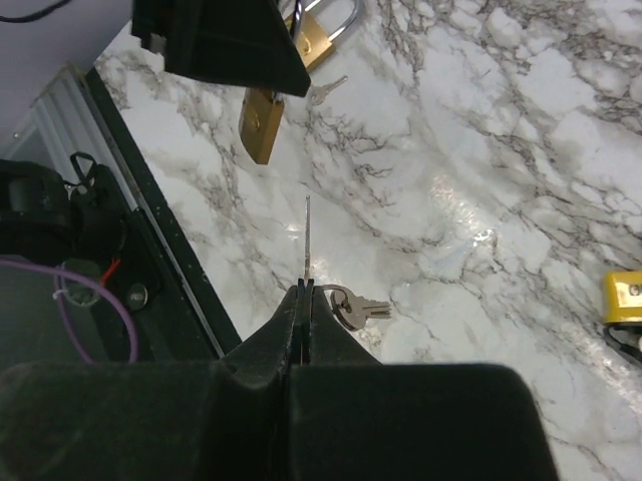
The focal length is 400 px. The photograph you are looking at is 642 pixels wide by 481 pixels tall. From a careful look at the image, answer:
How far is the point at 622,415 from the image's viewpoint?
26.7cm

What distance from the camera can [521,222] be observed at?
30.9cm

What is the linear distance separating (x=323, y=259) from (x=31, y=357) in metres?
0.430

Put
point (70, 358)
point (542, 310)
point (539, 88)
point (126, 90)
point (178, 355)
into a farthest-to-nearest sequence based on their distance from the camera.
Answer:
point (126, 90) > point (70, 358) > point (178, 355) > point (539, 88) > point (542, 310)

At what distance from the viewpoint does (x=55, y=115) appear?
0.564 m

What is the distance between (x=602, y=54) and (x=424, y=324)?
25.3 centimetres

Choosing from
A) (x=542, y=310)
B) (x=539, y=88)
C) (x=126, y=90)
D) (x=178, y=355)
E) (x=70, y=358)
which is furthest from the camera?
(x=126, y=90)

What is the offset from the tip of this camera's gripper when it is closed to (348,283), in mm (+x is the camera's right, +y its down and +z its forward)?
(29, 17, 208)

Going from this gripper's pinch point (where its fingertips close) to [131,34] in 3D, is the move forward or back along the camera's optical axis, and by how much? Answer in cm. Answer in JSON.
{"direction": "forward", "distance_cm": 3.5}

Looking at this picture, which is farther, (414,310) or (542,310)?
(414,310)

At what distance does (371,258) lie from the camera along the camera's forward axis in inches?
13.87

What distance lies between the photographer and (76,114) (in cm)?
54.8

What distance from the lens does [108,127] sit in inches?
20.52

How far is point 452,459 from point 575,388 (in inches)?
12.44

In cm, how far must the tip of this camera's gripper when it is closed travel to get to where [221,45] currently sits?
14.1

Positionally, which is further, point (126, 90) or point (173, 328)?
point (126, 90)

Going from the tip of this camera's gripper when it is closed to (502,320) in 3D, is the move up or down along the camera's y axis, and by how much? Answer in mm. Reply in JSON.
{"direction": "down", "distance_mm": 41}

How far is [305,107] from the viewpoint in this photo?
0.401m

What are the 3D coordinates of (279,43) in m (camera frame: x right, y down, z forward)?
(-0.024, -0.110, 0.216)

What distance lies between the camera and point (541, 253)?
0.985 feet

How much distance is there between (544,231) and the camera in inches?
11.88

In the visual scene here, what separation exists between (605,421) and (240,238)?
0.340 m

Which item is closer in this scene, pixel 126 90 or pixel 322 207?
pixel 322 207

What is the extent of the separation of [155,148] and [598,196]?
45.6 centimetres

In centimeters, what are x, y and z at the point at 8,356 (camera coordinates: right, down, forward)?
(-42.9, 15.5, 52.9)

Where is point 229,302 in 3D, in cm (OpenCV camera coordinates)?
(-9.7, 6.1, 40.4)

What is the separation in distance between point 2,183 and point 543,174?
0.456 metres
